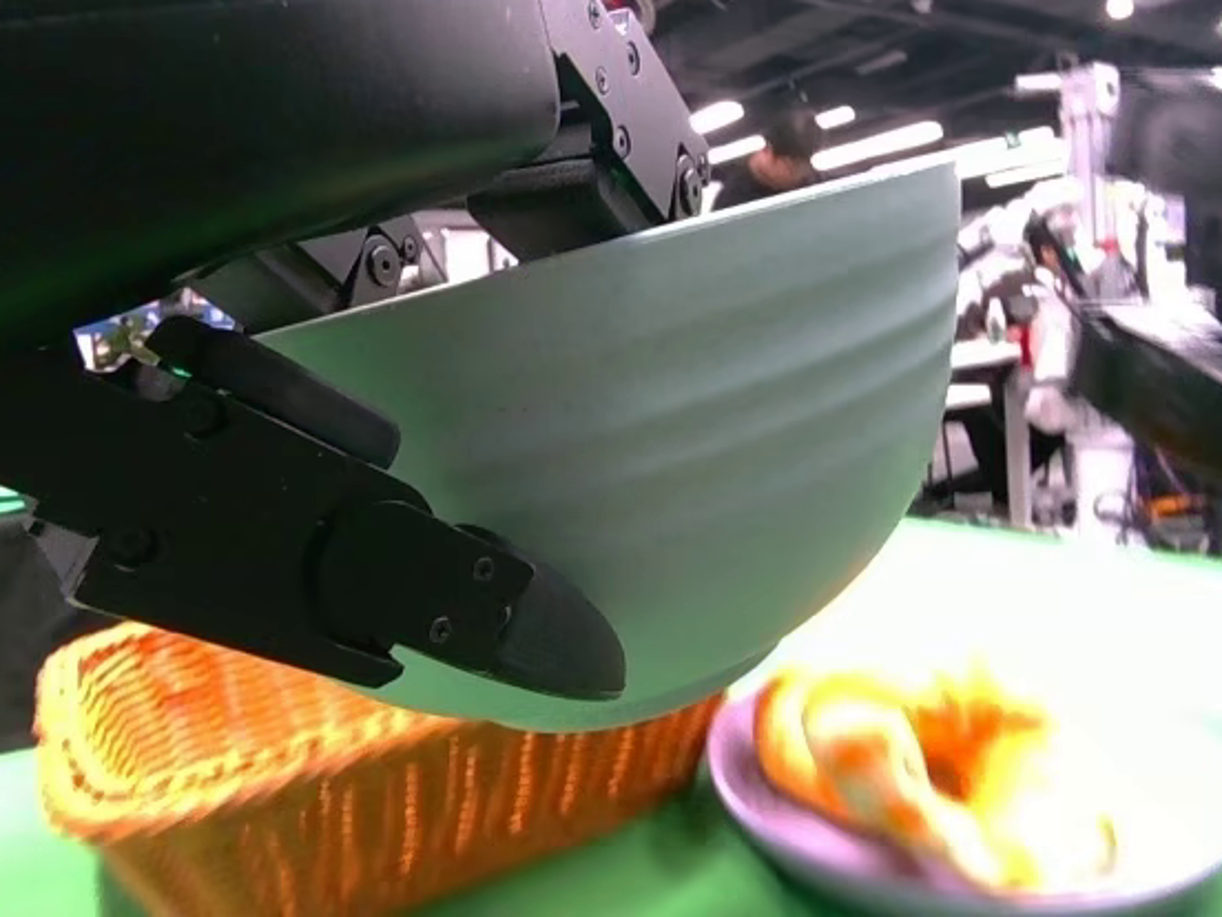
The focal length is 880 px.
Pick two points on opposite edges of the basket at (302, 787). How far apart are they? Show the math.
Physical size ≈ 21.9 cm
Opposite edges: (37, 757), (615, 828)
Size in pixels = √((615 - 37)² + (828 - 757)²) = 582 px
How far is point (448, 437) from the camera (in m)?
0.148
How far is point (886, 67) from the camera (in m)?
5.811
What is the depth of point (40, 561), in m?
0.799
